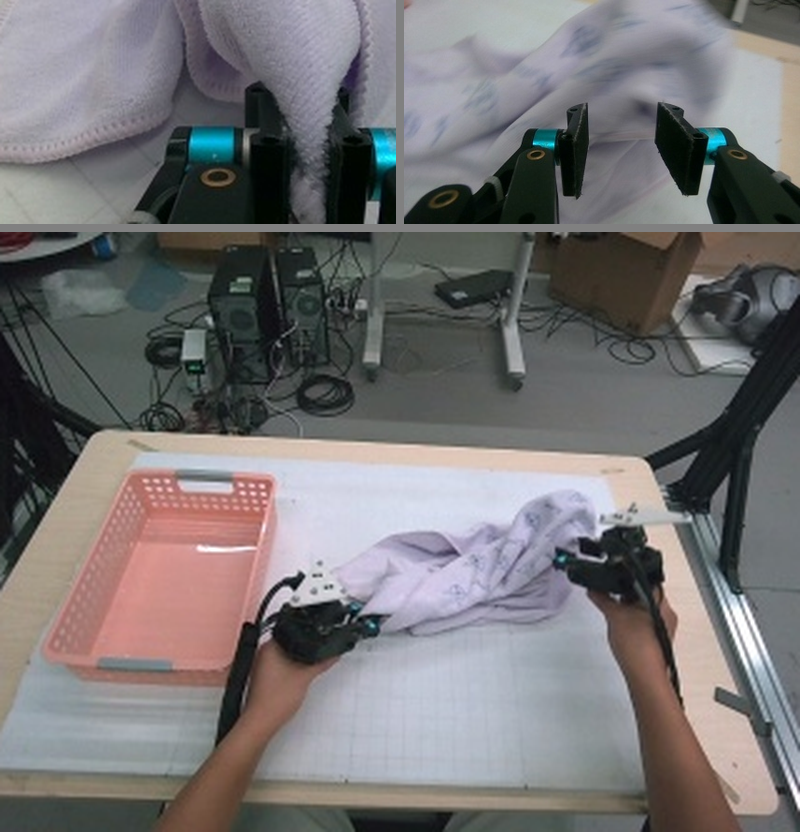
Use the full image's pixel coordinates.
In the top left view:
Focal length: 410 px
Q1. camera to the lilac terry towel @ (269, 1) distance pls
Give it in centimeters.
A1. About 9.2 cm.

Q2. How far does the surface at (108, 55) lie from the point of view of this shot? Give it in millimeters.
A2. About 156 mm.

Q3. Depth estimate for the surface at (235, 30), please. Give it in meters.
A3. About 0.098 m.

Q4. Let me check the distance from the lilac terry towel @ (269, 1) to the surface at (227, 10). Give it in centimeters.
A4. About 1.1 cm.

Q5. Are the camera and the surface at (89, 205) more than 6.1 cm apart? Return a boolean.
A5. True

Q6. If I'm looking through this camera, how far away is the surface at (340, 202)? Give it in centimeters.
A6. About 7.9 cm.

